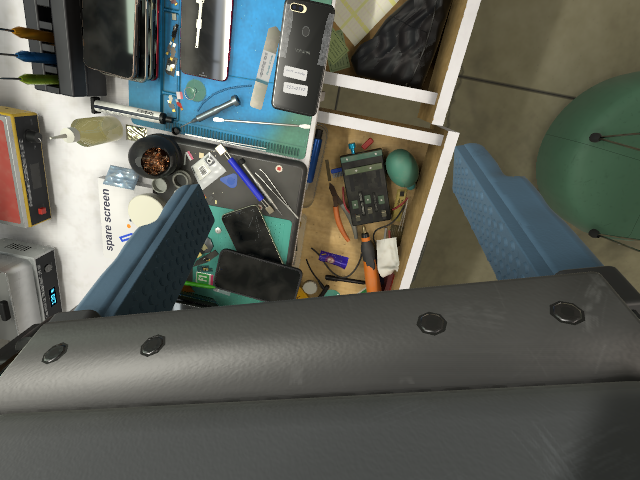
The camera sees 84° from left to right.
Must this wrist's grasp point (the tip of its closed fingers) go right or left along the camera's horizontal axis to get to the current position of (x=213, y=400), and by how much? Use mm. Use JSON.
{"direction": "left", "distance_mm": 19}

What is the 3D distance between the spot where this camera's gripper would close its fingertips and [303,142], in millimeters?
459

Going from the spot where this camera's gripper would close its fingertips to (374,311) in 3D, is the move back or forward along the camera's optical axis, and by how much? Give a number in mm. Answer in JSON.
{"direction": "back", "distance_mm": 88}

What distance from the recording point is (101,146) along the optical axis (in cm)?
62.3

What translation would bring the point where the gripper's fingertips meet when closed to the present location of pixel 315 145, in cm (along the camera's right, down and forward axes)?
(-1.1, -16.3, 54.8)

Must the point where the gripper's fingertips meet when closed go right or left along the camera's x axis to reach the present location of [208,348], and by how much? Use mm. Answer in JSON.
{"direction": "left", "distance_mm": 22}

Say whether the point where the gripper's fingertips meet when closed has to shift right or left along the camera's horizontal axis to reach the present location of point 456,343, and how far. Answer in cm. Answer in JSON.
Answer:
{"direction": "right", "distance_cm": 1.9}

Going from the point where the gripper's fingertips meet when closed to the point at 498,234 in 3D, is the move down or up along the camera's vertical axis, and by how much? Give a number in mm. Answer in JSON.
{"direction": "down", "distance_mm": 21}

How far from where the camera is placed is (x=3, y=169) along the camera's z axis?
1.922 ft

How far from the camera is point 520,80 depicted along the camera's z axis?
1194 mm

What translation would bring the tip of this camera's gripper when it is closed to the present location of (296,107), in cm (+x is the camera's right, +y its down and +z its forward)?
(-3.9, -18.8, 41.5)

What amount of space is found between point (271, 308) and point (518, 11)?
4.695 ft

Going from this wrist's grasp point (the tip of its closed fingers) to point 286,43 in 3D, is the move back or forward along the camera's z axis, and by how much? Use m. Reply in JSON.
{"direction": "forward", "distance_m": 0.380}

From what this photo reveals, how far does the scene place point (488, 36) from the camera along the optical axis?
1.153m

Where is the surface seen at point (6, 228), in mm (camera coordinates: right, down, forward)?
(-623, -23, 705)

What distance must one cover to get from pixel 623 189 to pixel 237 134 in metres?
1.184

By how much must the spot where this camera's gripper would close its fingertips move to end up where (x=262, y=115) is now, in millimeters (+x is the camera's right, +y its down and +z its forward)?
(-95, -179, 425)

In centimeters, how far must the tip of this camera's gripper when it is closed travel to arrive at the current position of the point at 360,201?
58.8

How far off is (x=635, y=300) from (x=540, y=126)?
1.434 metres

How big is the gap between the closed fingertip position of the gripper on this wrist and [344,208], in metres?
0.607
